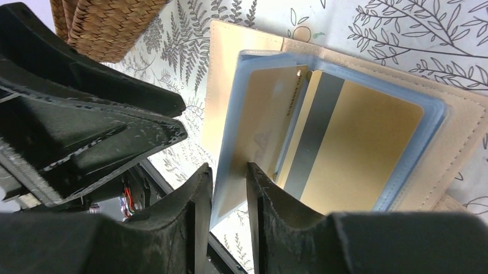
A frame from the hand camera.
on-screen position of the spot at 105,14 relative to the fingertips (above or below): Above
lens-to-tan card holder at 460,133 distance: 10.4 cm
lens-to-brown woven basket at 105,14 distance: 26.5 cm
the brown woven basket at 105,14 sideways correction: Left by 12.6 cm
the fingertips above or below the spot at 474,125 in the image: Below
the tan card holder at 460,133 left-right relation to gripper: Right
